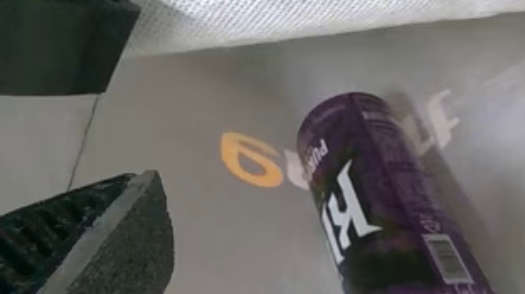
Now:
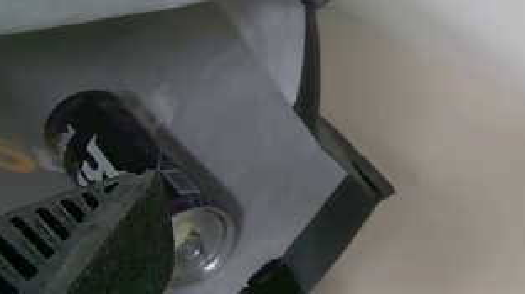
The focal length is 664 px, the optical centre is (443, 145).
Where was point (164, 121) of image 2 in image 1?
[436, 146]
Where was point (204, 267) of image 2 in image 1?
out of view
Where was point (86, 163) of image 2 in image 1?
[334, 199]
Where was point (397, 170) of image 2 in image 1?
out of view
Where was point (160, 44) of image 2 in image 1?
[445, 38]
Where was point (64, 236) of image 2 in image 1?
on the gripper
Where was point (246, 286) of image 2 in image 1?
out of view
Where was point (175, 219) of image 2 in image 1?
out of view
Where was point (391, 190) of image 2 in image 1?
out of view
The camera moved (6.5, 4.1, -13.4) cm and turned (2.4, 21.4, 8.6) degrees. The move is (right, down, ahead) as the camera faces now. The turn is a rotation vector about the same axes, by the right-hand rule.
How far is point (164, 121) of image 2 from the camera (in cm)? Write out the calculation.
In image 1: (436, 146)
Lens distortion: small
Without the rotation = (436, 146) rotated by (-2.4, -21.4, -8.6) degrees = (178, 196)
Shift in y = 196 - 121 = 75 px
Pixels from centre = 196 - 145 = 51 px
Depth = (focal length * move down - pixels from centre * move ahead) / shift = (664 * 4.1 - 51 * (-13.4)) / 75 = (2722.4 - (-683.4)) / 75 = 3405.8 / 75 = 45.4 cm
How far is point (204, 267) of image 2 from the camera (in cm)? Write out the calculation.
In image 1: out of view, so can't triangulate
Depth by eye: about 38.4 cm
